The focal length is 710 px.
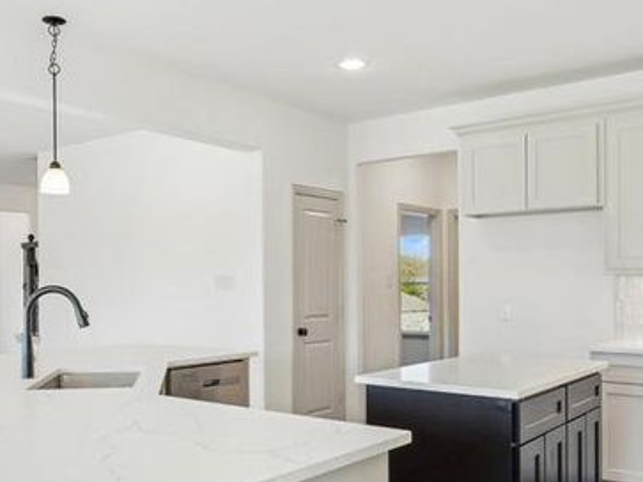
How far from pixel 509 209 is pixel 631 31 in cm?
135

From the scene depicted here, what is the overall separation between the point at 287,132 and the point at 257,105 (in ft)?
1.37

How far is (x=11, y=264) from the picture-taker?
10733mm

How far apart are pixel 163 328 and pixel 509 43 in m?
3.68

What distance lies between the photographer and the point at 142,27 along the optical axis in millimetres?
3892

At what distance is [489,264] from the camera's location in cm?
550

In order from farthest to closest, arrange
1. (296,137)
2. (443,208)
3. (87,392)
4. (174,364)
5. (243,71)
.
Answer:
1. (443,208)
2. (296,137)
3. (243,71)
4. (174,364)
5. (87,392)

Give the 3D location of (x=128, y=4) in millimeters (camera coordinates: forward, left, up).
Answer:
(3578, 983, 1177)

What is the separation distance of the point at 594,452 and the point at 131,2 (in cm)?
315

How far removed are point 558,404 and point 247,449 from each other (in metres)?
1.83

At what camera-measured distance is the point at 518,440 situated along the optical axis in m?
2.63

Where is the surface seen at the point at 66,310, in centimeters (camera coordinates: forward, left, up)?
(702, 262, -73)

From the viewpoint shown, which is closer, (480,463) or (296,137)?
(480,463)

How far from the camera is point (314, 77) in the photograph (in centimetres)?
497

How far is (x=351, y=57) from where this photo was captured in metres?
4.58

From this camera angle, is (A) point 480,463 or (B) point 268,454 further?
(A) point 480,463

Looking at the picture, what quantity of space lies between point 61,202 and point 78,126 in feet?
4.18

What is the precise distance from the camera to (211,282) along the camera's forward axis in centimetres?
584

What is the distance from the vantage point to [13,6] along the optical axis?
3542 mm

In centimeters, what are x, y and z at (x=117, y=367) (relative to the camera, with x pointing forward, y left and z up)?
(339, 102, -63)

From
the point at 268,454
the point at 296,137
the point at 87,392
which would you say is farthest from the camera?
the point at 296,137

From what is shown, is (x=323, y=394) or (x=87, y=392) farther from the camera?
(x=323, y=394)

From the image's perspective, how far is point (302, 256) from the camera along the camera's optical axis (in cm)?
587
